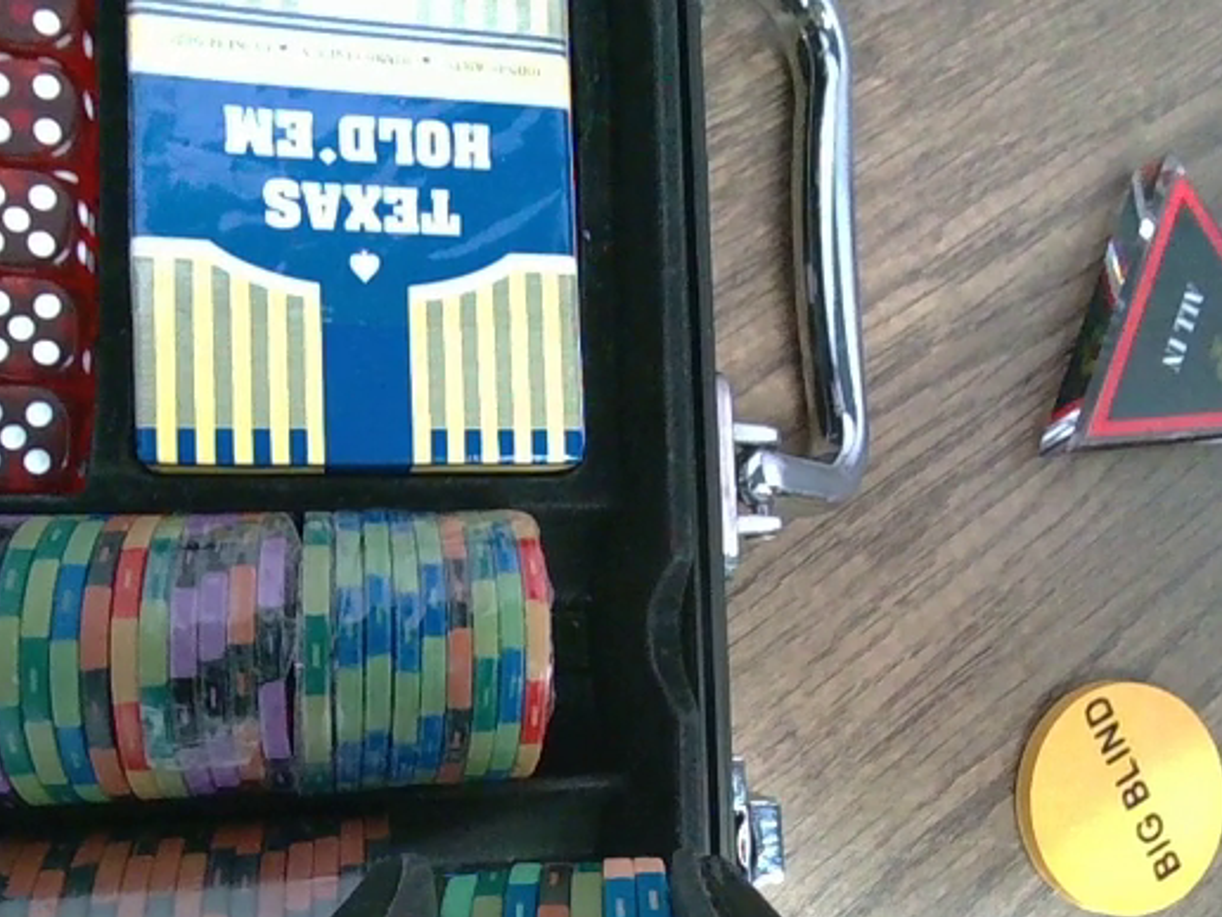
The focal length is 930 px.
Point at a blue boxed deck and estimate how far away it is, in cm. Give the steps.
Position in the image: (354, 254)
Endpoints: (133, 235), (576, 235)
Size in pixels = 576 - 133 = 443 px
Actual size ≈ 6.5 cm
Depth = focal length · actual size / size in pixels = 930 · 6.5 / 443 = 13.6 cm
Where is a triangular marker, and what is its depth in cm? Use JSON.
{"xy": [1185, 354], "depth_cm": 18.8}
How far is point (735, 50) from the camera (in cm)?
18.2
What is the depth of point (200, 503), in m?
0.135
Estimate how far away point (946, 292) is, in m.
0.189
